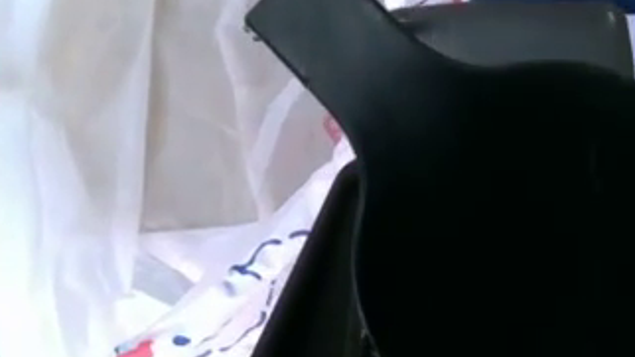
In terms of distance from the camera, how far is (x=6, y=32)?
32.2 centimetres

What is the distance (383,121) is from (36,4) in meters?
0.300

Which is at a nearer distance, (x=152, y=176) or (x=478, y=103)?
(x=478, y=103)

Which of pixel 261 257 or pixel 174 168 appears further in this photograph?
pixel 174 168

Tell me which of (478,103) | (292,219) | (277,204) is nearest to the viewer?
(478,103)

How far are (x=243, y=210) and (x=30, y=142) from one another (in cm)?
9.7

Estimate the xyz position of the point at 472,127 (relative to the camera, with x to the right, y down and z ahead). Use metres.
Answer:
(0.016, -0.005, 0.065)

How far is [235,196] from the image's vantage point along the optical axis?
325 millimetres

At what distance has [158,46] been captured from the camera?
0.347m

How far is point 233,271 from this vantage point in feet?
0.685

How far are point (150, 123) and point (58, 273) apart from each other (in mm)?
100

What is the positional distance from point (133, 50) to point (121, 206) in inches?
3.16

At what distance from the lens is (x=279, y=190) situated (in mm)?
298

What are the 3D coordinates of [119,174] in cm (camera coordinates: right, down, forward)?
(-10.1, -0.1, 35.6)

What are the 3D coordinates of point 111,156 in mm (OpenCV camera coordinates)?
(-104, -11, 354)

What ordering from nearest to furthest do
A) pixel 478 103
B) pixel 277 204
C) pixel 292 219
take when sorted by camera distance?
pixel 478 103
pixel 292 219
pixel 277 204

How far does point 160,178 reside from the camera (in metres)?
0.353

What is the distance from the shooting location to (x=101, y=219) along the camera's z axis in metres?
0.342

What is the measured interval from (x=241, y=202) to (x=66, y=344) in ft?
0.329

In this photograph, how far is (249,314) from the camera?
0.706ft

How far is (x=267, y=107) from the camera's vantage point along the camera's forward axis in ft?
0.973

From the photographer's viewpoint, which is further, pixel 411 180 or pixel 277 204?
pixel 277 204

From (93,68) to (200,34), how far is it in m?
0.057
